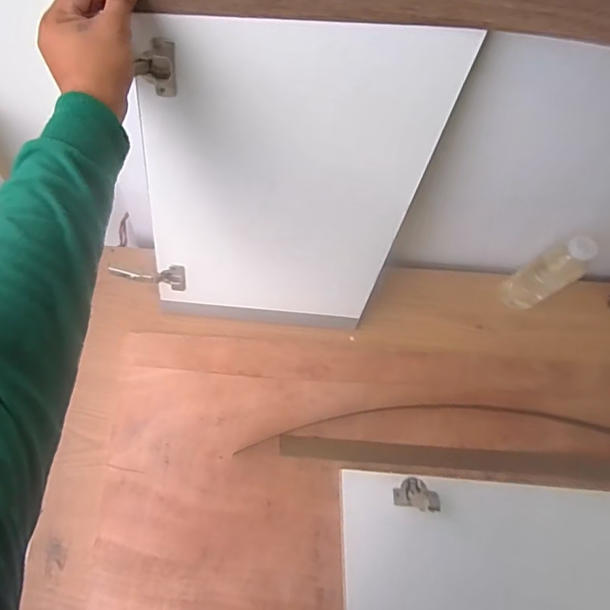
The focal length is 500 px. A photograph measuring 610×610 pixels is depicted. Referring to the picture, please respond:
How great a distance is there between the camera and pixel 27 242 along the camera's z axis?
0.310 metres

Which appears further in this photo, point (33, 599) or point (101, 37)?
point (33, 599)

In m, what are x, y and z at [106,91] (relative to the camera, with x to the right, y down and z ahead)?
(-0.161, -0.174, 0.372)

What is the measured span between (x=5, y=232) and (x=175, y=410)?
0.502 metres

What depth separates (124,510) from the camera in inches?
27.71

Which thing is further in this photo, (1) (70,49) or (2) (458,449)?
(2) (458,449)

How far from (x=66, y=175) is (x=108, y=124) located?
0.195ft

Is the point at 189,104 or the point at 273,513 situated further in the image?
the point at 273,513

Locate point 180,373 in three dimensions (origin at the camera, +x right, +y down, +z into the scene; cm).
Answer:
(-20.1, 10.5, 78.3)

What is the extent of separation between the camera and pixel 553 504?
2.599 feet

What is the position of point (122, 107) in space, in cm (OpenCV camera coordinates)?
(-15.8, -17.2, 40.0)

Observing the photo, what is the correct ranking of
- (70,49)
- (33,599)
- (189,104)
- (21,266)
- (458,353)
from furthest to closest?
(458,353) > (33,599) > (189,104) > (70,49) > (21,266)

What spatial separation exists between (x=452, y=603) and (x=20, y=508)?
619 millimetres

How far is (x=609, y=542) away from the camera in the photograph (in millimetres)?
782

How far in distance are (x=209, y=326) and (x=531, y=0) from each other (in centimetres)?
58.0

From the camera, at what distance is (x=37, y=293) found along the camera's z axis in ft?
1.009

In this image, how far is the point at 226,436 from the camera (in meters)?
0.764

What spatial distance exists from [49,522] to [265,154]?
0.589 metres

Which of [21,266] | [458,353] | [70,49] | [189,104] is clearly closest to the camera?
[21,266]

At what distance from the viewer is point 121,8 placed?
37.1 centimetres

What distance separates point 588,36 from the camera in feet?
1.483

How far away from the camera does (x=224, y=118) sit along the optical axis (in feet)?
1.741

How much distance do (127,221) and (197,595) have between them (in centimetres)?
58.4
